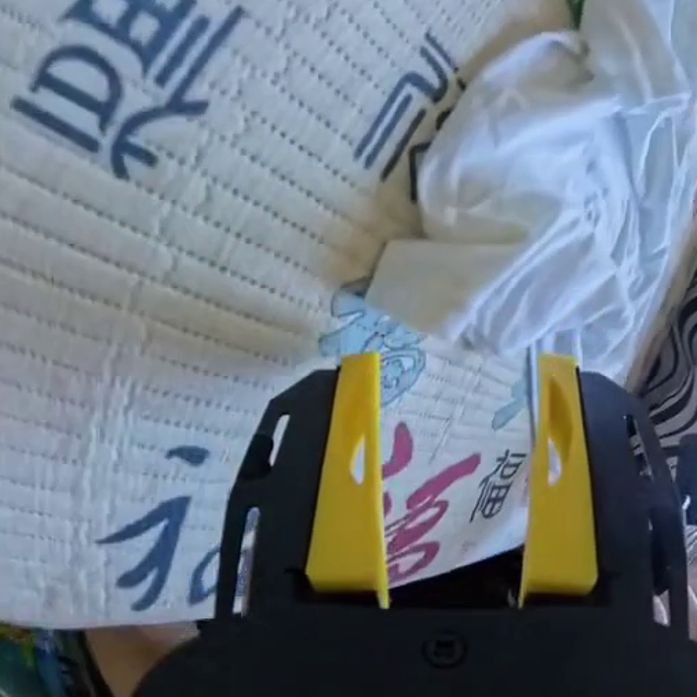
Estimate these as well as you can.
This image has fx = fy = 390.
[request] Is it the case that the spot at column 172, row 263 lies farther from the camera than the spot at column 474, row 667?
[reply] yes
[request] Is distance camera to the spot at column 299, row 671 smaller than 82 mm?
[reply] yes
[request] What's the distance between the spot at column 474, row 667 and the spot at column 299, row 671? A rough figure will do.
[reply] 25 mm
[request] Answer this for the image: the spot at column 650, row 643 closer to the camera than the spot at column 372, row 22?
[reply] yes
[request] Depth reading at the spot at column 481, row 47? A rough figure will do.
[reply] 145 mm
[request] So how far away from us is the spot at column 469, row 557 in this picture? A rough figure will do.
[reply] 389 mm
